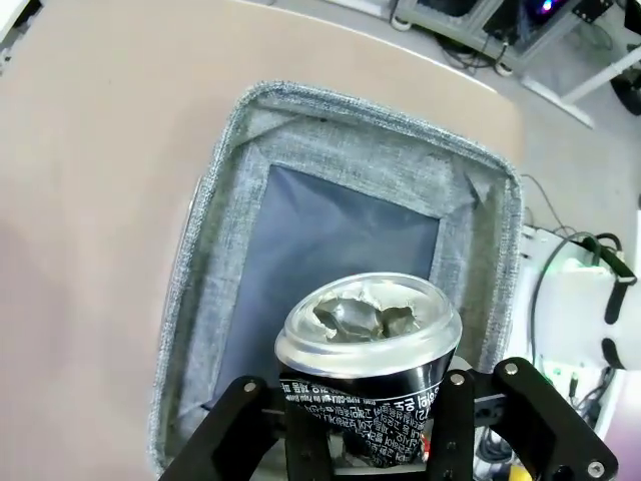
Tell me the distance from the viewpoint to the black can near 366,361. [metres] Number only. 0.091
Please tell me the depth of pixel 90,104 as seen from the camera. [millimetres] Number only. 284
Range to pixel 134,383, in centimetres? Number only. 26.6
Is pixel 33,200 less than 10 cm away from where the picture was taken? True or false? false
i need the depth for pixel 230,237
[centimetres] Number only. 27.8
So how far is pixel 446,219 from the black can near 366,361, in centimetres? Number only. 24.5
